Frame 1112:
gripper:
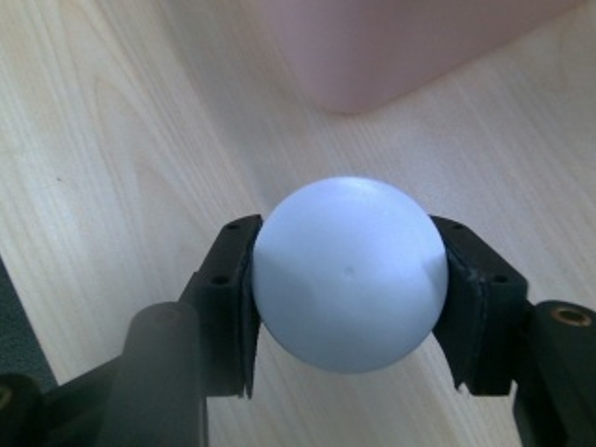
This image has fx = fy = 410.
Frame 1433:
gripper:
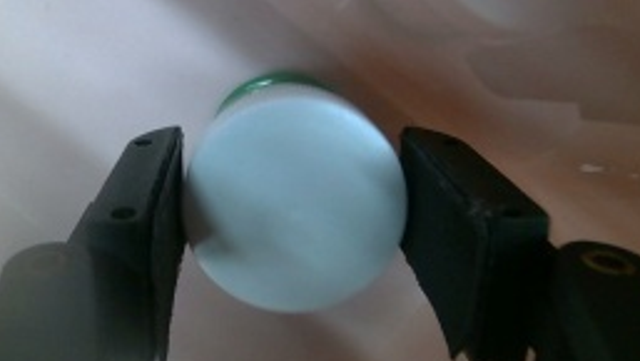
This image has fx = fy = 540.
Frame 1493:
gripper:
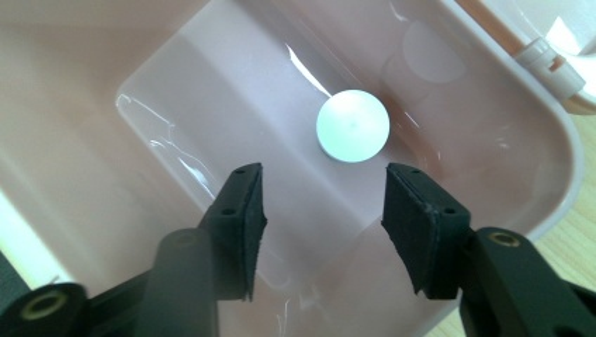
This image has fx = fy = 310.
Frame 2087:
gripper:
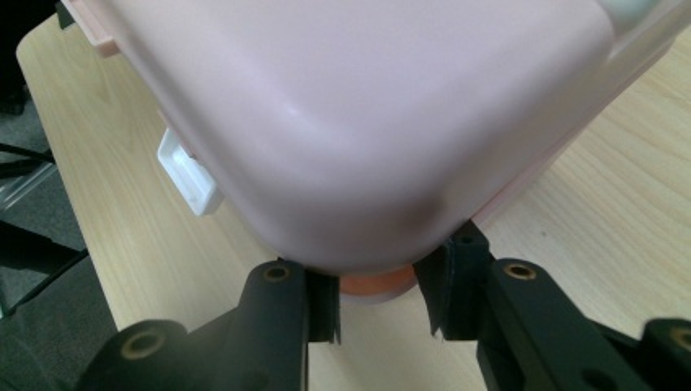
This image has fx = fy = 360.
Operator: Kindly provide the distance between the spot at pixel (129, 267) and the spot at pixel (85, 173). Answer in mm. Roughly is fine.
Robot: 109 mm.
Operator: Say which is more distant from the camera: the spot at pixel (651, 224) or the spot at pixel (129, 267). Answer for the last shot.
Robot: The spot at pixel (129, 267).
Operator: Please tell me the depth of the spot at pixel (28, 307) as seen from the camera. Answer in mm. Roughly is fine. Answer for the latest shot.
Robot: 373 mm.
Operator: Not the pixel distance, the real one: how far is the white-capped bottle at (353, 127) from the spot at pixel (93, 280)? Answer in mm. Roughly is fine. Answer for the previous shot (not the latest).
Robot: 134 mm.
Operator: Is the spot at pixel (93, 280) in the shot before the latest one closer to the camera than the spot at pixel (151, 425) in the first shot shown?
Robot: No.
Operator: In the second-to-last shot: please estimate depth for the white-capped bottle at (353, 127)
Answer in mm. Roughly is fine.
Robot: 167 mm.
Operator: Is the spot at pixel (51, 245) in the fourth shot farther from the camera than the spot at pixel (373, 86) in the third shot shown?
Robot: Yes.
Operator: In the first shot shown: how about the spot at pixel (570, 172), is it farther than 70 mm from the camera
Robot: Yes.
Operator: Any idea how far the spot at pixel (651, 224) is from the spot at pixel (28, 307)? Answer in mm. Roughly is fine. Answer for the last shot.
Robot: 552 mm.
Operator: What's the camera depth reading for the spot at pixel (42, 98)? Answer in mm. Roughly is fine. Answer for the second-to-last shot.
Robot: 164 mm.
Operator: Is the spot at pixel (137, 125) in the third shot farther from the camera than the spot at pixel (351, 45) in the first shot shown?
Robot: Yes.
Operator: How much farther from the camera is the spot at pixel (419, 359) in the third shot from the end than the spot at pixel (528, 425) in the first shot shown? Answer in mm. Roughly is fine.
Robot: 105 mm.
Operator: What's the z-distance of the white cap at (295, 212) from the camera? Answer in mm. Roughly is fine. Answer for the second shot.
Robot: 86 mm.
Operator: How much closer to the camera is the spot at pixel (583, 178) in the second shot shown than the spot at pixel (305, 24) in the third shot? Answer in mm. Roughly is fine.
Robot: 60 mm.
